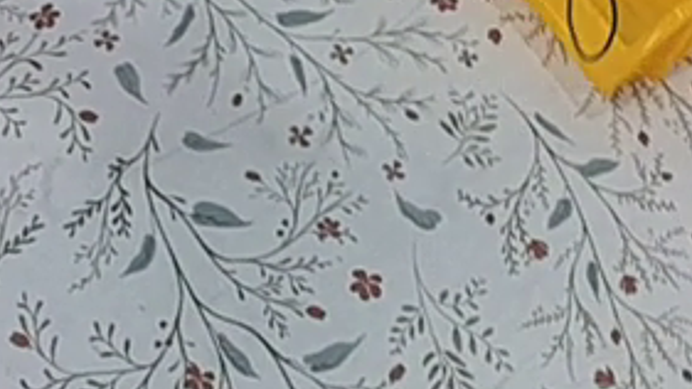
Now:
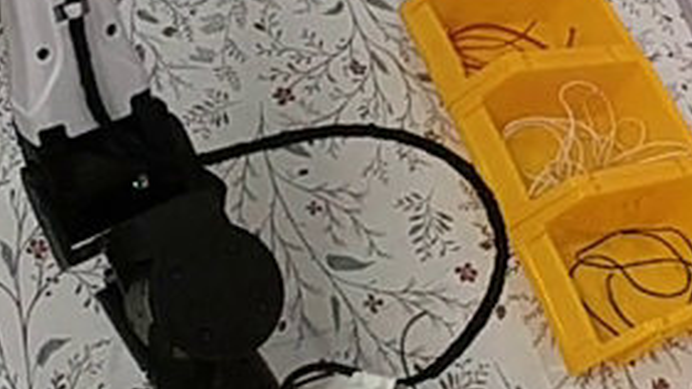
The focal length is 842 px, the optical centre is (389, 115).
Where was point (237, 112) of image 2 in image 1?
out of view
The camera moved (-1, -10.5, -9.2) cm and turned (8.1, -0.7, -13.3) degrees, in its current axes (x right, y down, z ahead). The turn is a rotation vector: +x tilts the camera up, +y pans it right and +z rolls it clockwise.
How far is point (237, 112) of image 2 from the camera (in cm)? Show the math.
In image 1: out of view, so can't triangulate
Estimated depth ≈ 66.5 cm
